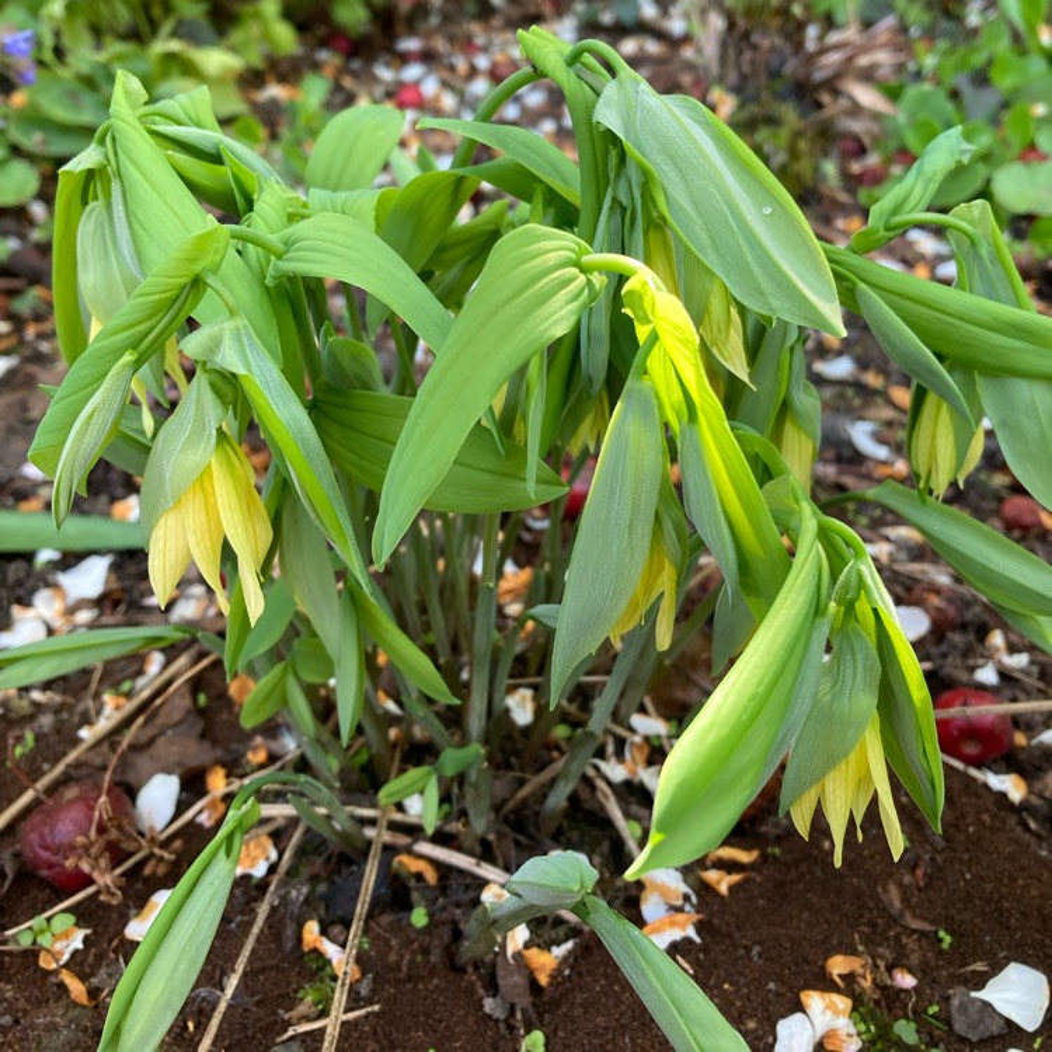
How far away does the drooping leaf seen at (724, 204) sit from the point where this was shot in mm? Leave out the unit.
353
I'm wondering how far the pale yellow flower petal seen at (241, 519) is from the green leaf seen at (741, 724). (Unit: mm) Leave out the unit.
119
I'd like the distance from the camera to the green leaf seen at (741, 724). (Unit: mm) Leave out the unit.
316
